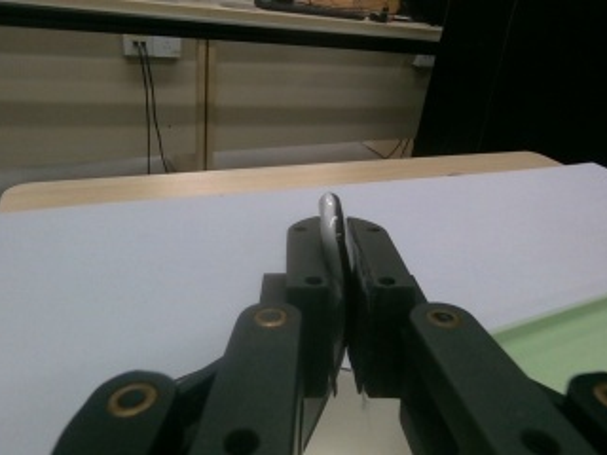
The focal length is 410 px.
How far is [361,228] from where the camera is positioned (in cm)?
10.6

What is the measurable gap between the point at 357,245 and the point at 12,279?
10.69 inches

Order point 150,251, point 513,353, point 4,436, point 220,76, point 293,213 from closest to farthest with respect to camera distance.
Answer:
1. point 4,436
2. point 513,353
3. point 150,251
4. point 293,213
5. point 220,76

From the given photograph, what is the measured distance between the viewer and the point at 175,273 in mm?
296

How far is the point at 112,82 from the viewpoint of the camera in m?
1.250

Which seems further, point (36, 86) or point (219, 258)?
point (36, 86)

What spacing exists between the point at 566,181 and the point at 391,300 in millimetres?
602

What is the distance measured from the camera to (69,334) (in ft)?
0.779

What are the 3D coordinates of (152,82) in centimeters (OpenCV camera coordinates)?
(-48.6, -46.7, 131.1)

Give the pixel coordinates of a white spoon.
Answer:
(329, 215)

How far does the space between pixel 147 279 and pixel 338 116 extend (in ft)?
5.096

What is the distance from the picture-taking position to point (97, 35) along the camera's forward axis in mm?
1172

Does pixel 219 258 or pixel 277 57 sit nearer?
pixel 219 258

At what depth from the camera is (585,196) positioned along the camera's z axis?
53.1 cm

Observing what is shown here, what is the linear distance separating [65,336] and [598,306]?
376 mm

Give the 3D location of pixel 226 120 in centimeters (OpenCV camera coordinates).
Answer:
(-28.4, -39.4, 151.1)

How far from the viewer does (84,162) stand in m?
1.325

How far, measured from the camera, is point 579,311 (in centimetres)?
31.0
